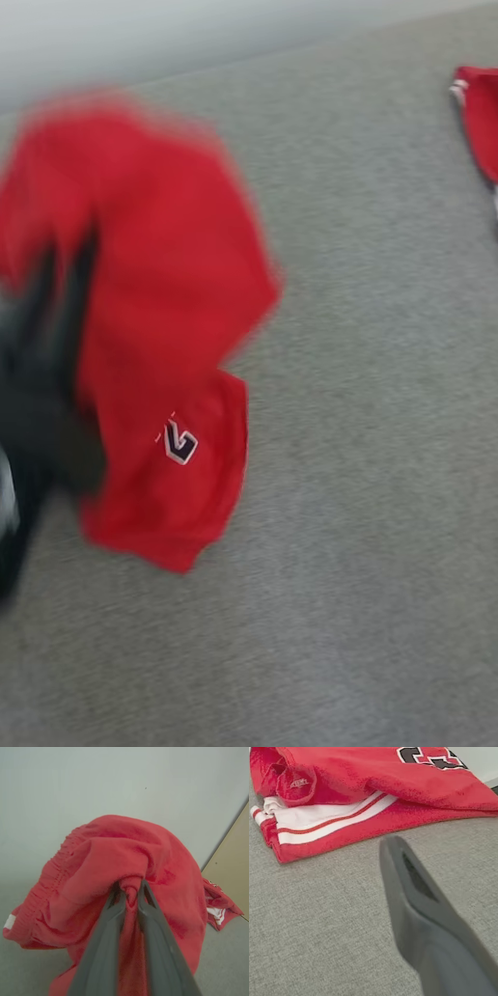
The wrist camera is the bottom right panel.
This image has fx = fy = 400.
* **lens-to-spot at <430, 786> distance:** 13.3 inches
* **camera range gap the spot at <394, 754> over the jersey at <363, 787>:** 3.0 inches
* **depth reading for the spot at <308, 880>:** 11.1 inches
* **closer to camera (the spot at <472, 804> vs the spot at <284, 843>):** The spot at <284, 843>
* **the spot at <325, 928> camera range:** 9.8 inches
* **measured depth of the spot at <317, 772>:** 11.7 inches
* **straight-line distance the spot at <308, 880> to the jersey at <363, 787>:** 3.4 inches
